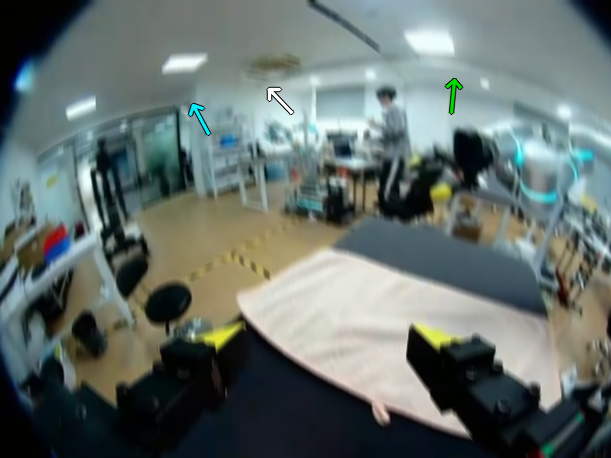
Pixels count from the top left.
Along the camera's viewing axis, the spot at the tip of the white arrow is 3.5 meters out.
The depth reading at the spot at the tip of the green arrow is 2.4 meters.
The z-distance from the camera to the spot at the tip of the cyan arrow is 2.9 meters.
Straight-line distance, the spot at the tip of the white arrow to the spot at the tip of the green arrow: 3.3 meters.
